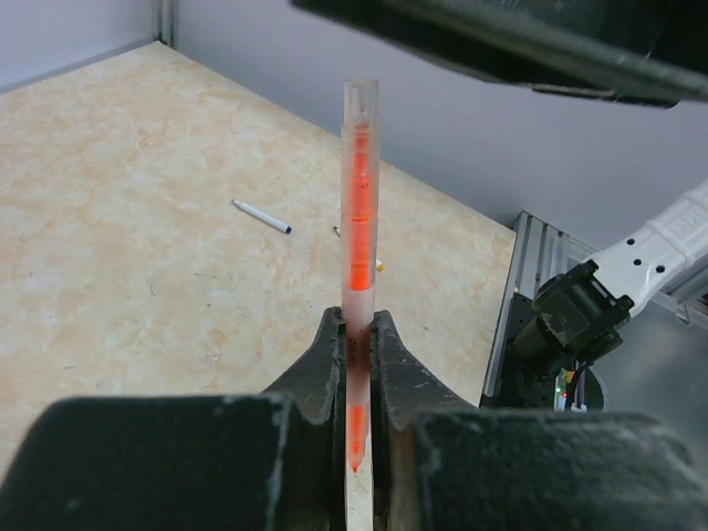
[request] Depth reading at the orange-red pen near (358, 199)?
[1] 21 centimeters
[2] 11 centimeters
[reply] 2
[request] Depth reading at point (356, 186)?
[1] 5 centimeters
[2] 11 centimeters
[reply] 2
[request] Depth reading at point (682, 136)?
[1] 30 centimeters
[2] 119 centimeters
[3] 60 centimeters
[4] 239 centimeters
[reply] 3
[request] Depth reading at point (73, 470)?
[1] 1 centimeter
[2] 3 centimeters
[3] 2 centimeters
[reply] 2
